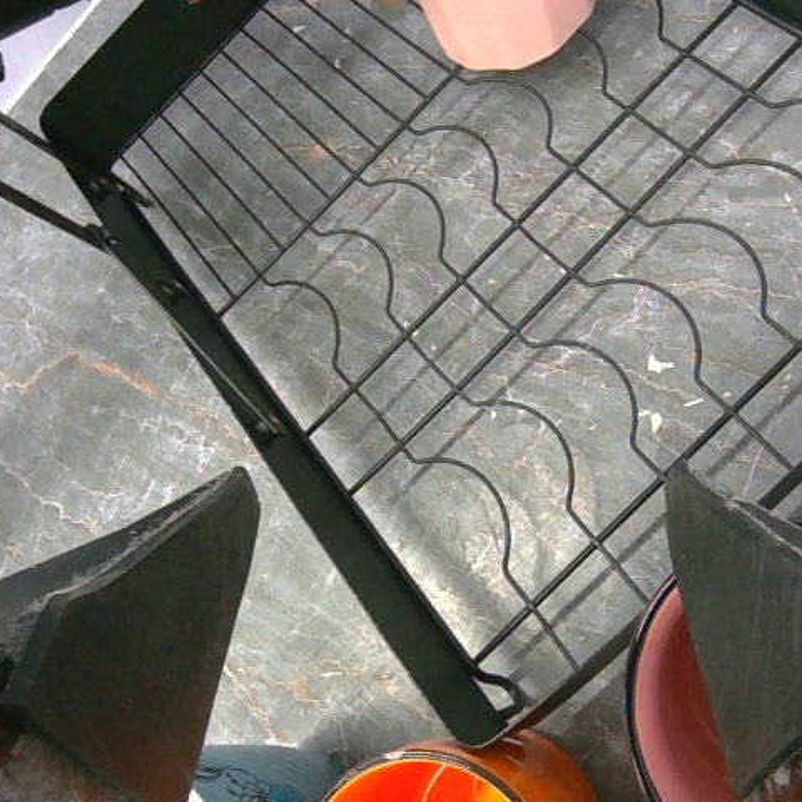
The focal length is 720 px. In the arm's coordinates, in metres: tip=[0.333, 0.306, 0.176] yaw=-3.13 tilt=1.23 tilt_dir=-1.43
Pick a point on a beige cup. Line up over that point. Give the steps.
Beige cup: pixel (502, 34)
Going straight down, the gripper lands at: (593, 563)
Offset right in the image ≈ -0.020 m
Offset up in the image ≈ 0.231 m
Image right, in the arm's axes = (cos(yaw), sin(yaw)) = (cos(-3.13), sin(-3.13)) = (-1.000, -0.012)
Image up, in the arm's axes = (-sin(yaw), cos(yaw)) = (0.012, -1.000)
Move = offset right · image right + offset up · image up = -0.020 · (-1.000, -0.012) + 0.231 · (0.012, -1.000) = (0.023, -0.231) m
New position = tip + move = (0.333, 0.306) + (0.023, -0.231) = (0.356, 0.075) m
Length of the move = √(0.023² + (-0.231)²) = 0.232 m
Lined up already (within 0.02 m)? 0.232 ≥ 0.02, so no
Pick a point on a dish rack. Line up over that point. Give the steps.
Dish rack: pixel (540, 283)
Going straight down, the gripper lands at: (593, 563)
Offset right in the image ≈ -0.017 m
Offset up in the image ≈ 0.126 m
Image right, in the arm's axes = (cos(yaw), sin(yaw)) = (cos(-3.13), sin(-3.13)) = (-1.000, -0.012)
Image up, in the arm's axes = (-sin(yaw), cos(yaw)) = (0.012, -1.000)
Move = offset right · image right + offset up · image up = -0.017 · (-1.000, -0.012) + 0.126 · (0.012, -1.000) = (0.019, -0.126) m
New position = tip + move = (0.333, 0.306) + (0.019, -0.126) = (0.352, 0.180) m
Length of the move = √(0.019² + (-0.126)²) = 0.127 m
Lined up already (within 0.02 m)? 0.127 ≥ 0.02, so no
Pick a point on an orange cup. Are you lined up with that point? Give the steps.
Orange cup: pixel (520, 769)
Going straight down, the gripper lands at: (593, 563)
Offset right in the image ≈ -0.017 m
Offset up in the image ≈ -0.071 m
Image right, in the arm's axes = (cos(yaw), sin(yaw)) = (cos(-3.13), sin(-3.13)) = (-1.000, -0.012)
Image up, in the arm's axes = (-sin(yaw), cos(yaw)) = (0.012, -1.000)
Move = offset right · image right + offset up · image up = -0.017 · (-1.000, -0.012) + (-0.071) · (0.012, -1.000) = (0.016, 0.071) m
New position = tip + move = (0.333, 0.306) + (0.016, 0.071) = (0.349, 0.377) m
Length of the move = √(0.016² + 0.071²) = 0.073 m
Lined up (within 0.02 m)? 0.073 ≥ 0.02, so no
